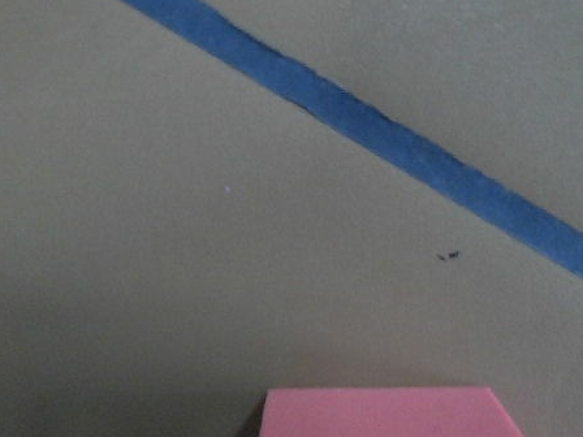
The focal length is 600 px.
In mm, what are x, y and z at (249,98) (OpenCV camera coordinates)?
(-10, -30, 153)

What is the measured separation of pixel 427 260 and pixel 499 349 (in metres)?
0.031

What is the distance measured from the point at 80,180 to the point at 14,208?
1.9 centimetres

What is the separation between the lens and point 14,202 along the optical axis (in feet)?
0.522

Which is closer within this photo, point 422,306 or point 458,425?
point 458,425

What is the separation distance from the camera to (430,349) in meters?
0.159

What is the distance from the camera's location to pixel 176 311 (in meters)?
0.161

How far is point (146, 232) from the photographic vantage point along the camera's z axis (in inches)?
6.24

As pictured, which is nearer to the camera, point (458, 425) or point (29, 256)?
point (458, 425)

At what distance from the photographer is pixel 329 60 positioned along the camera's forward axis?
0.151 meters

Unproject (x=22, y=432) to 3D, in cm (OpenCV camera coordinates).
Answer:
(-7.3, 5.9, 16.7)

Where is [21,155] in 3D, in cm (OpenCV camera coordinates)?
(-6.8, -1.6, 15.7)

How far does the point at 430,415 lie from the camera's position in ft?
0.466

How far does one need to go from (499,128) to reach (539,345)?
59 millimetres

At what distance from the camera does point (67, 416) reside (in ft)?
0.545

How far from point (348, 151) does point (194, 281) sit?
0.172 feet

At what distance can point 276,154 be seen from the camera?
15.4 centimetres

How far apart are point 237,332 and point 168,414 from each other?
0.099 ft

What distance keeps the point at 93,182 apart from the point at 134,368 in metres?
0.051

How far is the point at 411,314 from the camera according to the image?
15.8cm
